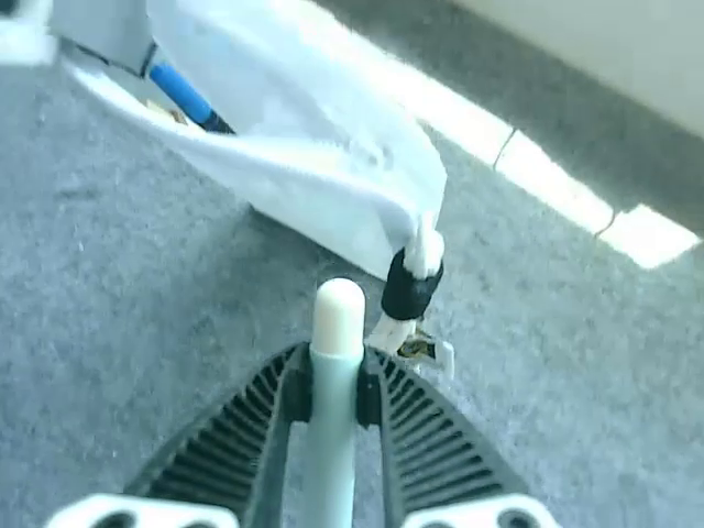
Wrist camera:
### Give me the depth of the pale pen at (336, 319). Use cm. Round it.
Along the camera's viewing axis, the pale pen at (336, 319) is 12 centimetres out.

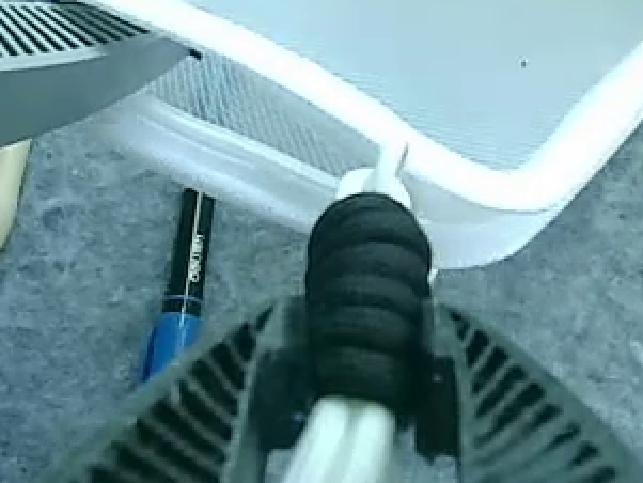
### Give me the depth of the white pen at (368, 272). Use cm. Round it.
Along the camera's viewing axis, the white pen at (368, 272) is 13 centimetres out.

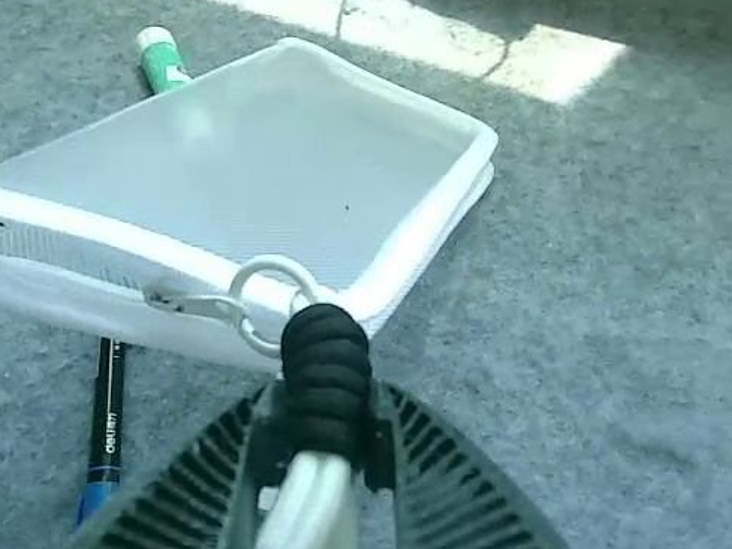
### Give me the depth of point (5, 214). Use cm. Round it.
Along the camera's viewing axis, point (5, 214) is 17 centimetres out.

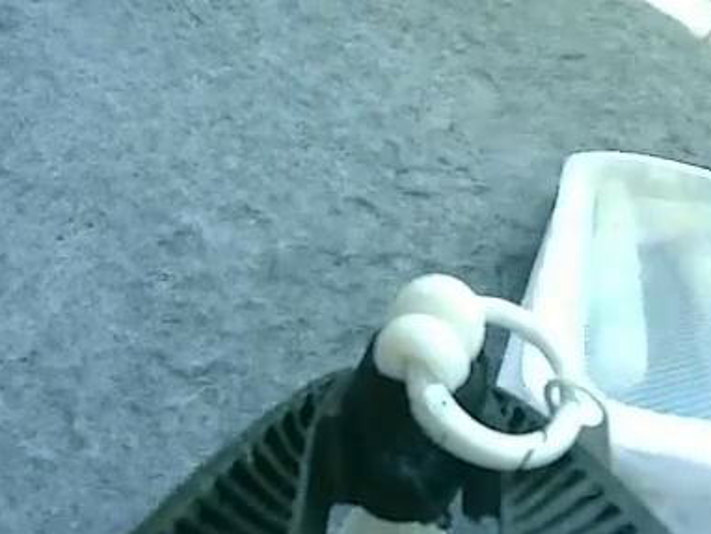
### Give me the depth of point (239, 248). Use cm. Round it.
Along the camera's viewing axis, point (239, 248) is 28 centimetres out.

